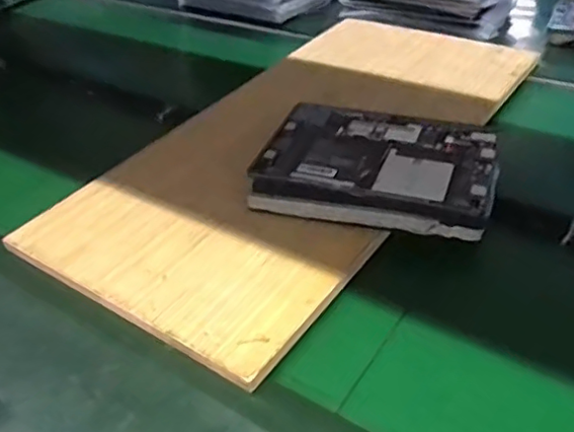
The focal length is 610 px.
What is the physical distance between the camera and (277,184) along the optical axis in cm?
67.3

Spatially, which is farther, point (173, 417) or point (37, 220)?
point (37, 220)

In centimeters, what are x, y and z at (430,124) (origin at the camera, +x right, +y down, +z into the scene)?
(17.2, -11.0, 73.2)

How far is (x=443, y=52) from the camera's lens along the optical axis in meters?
0.943

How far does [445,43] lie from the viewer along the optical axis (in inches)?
38.10

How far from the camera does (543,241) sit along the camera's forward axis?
24.70 inches

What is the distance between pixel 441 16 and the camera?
1022 millimetres

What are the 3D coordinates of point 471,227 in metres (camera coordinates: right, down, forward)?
(0.180, 0.011, 0.598)

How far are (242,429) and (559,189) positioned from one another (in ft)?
1.968

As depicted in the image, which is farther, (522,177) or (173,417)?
(522,177)

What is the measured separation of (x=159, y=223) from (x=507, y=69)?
56.4 cm

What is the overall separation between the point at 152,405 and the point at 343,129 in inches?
15.54

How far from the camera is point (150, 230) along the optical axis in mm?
647

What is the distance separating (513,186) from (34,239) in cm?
64.2

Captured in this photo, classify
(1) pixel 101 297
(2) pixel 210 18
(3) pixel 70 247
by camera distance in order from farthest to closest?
1. (2) pixel 210 18
2. (3) pixel 70 247
3. (1) pixel 101 297

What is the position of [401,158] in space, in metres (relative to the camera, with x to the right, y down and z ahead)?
(0.127, -0.064, 0.679)

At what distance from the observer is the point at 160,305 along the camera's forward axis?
1.851ft

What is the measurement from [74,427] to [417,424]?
0.282m

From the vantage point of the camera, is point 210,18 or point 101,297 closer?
point 101,297

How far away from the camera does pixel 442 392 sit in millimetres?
510

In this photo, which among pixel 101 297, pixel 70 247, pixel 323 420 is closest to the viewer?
pixel 323 420

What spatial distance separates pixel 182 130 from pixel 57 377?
1.240 feet

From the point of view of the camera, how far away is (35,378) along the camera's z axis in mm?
559
